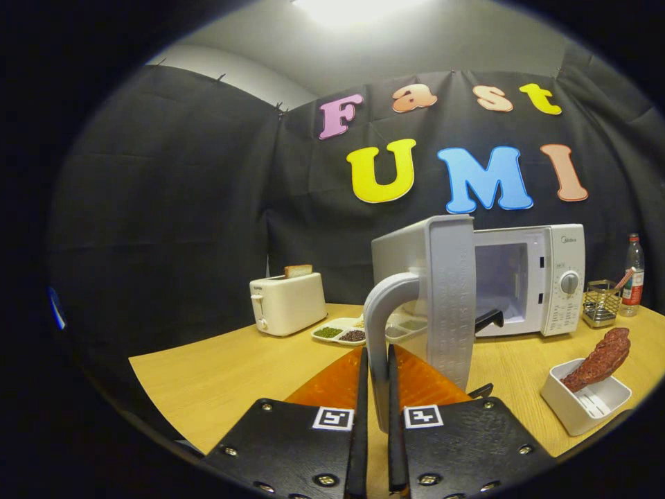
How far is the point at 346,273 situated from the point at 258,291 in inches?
16.70

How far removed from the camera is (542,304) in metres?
0.249

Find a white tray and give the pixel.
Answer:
[583, 405]

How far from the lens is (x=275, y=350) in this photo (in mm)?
449

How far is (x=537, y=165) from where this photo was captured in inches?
21.11

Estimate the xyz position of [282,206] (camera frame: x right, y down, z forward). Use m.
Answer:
(-0.250, -0.242, 1.089)

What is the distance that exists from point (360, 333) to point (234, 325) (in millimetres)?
674

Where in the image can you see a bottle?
[636,282]

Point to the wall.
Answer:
(164, 208)

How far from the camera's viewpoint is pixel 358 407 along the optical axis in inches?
2.77

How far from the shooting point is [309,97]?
201.4cm

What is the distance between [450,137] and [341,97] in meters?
0.732

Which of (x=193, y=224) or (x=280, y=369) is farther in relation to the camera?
(x=193, y=224)

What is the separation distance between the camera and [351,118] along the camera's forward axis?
0.983 metres

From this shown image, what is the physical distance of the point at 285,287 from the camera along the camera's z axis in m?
0.557

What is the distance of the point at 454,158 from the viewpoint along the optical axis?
2.330ft

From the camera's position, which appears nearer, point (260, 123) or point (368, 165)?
point (368, 165)

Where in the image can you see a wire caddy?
(599, 302)

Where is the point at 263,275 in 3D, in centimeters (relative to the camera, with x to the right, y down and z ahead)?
(-33.6, 13.8, 105.5)

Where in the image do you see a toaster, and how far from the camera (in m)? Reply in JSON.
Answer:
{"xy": [287, 302], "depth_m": 0.556}

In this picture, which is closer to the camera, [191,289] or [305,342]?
[305,342]

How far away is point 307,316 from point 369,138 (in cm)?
87.6

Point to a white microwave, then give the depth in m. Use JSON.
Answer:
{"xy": [538, 277], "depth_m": 0.253}
